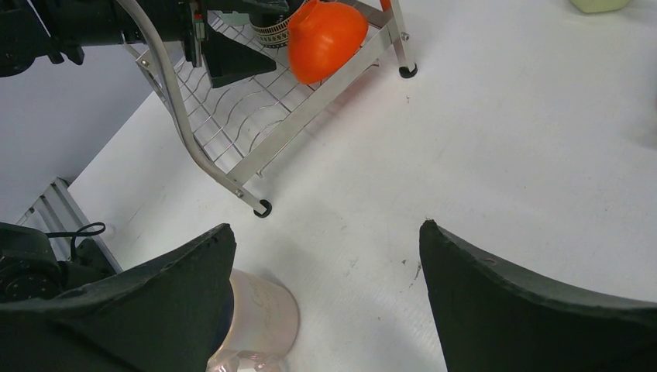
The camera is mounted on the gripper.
(1) Is the hand placed to the right of the dish rack seen at x=242, y=119?
Solution: yes
(2) If the dish rack seen at x=242, y=119 were slid to the orange bowl seen at x=327, y=26, which way would it move in the image, down or up?
Solution: up
